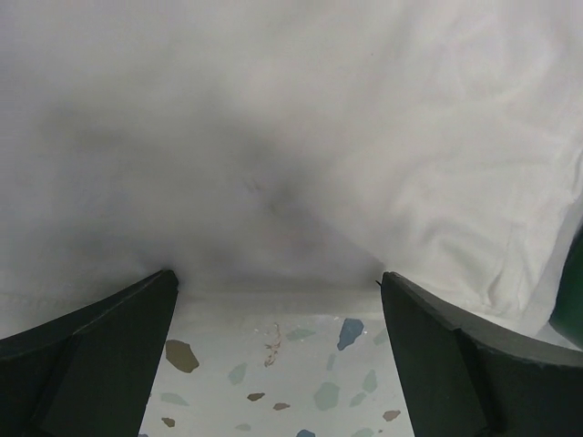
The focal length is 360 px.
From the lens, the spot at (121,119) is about 4.9 inches away.
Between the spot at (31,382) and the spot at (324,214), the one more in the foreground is the spot at (31,382).
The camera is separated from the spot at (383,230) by 6.7 inches.
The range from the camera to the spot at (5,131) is 4.7 inches.
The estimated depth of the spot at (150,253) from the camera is 6.0 inches.
